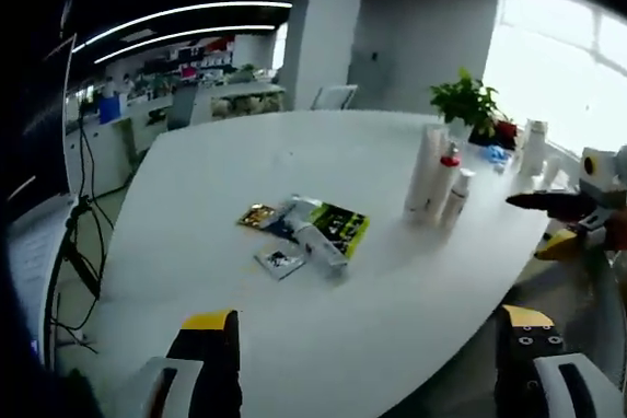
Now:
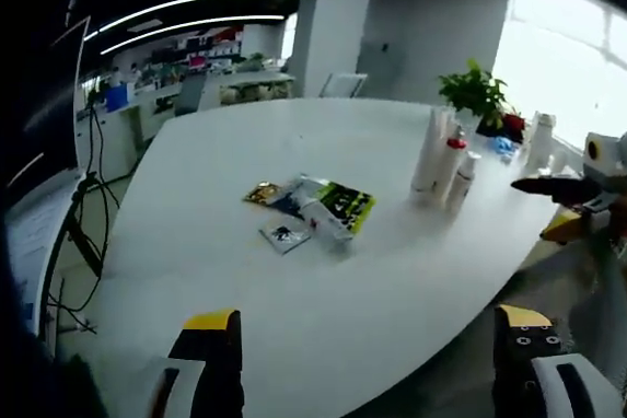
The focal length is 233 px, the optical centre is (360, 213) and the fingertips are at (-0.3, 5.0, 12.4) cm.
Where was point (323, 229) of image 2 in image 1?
[318, 254]
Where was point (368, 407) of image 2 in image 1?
out of view
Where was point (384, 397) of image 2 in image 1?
[388, 415]
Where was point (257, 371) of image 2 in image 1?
[259, 394]
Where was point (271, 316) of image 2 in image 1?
[270, 341]
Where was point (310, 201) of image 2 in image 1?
[304, 226]
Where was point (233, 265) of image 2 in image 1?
[230, 291]
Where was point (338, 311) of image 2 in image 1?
[337, 336]
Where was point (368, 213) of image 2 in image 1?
[362, 235]
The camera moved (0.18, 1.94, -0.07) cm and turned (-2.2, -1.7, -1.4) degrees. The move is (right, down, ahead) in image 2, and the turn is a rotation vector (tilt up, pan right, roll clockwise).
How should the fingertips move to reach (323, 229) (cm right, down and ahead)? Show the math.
Match in image 1: (318, 254)
Lens distortion: small
With the camera's turn undone = (318, 254) rotated by (2.2, 1.7, 1.4) degrees = (324, 244)
Parallax in y = 244 - 229 = 15 px
Pixels from centre = 244 - 213 = 31 px
Depth = (focal length × move down - pixels from centre × move ahead) / parallax = (233 × 1.94 - 31 × (-0.07)) / 15 = (452.02 - (-2.17)) / 15 = 454.19 / 15 = 30.3 cm
Right of the camera = (x - centre x) × depth / focal length = (323 - 360) × 30.3 / 233 = -4.8 cm
Down from the camera = (y - centre y) × depth / focal length = (229 - 213) × 30.3 / 233 = 2.1 cm
Offset = (right, down, depth) - fingertips = (-4.8, 2.1, 30.3) - (-0.3, 5.0, 12.4) = (-4.5, -2.9, 17.9) cm
Would closing now pinch that exact spot? no
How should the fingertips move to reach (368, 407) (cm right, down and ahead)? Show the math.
Match in image 1: out of view, so can't triangulate
Depth by eye ≈ 15.5 cm
Right of the camera ≈ 0.7 cm
Down from the camera ≈ 17.6 cm
Offset = (right, down, depth) - fingertips = (0.7, 17.6, 15.5) - (-0.3, 5.0, 12.4) = (1.0, 12.6, 3.1) cm
Would closing now pinch that exact spot? no
